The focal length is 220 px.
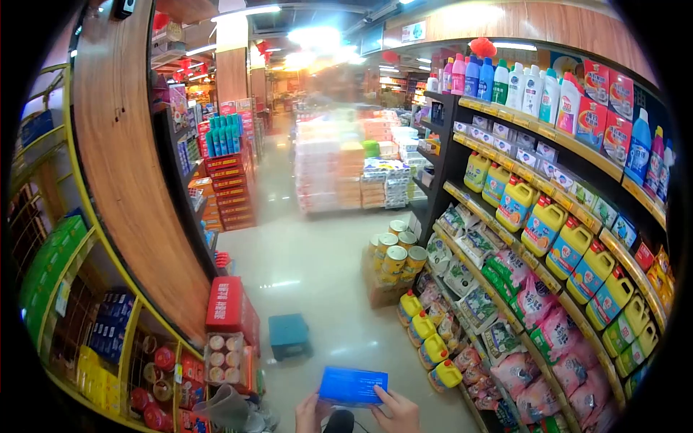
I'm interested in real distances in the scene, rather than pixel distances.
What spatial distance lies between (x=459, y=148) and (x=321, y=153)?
1545 mm

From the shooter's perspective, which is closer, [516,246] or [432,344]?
[516,246]

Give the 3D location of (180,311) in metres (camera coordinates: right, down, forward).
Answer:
(-0.792, 0.452, 0.765)

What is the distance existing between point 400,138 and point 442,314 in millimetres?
2181

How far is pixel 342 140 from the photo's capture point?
7.979ft

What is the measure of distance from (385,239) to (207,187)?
2.001 metres

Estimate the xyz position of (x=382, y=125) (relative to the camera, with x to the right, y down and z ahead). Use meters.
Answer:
(0.470, -1.197, 2.715)

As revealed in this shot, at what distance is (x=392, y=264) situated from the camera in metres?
1.509

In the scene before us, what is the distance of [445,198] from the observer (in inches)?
51.18

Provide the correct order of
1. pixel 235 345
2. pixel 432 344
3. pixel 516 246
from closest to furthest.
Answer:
pixel 516 246 → pixel 235 345 → pixel 432 344

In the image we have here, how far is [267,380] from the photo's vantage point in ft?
3.587

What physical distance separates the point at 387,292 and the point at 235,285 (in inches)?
43.28

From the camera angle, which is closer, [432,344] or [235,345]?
[235,345]

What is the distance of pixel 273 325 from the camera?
131.6cm

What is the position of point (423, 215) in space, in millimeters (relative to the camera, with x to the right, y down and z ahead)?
(531, -7, 1474)

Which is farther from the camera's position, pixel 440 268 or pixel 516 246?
pixel 440 268

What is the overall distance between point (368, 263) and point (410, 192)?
1417 mm

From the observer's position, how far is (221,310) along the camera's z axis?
102.9 cm

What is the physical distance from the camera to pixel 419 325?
135.0 cm

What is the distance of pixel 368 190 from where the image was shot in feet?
8.637

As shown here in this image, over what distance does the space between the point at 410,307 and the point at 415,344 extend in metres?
0.304

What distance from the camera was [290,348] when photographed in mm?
1248

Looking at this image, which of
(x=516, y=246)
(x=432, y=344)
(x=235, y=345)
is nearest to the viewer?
(x=516, y=246)
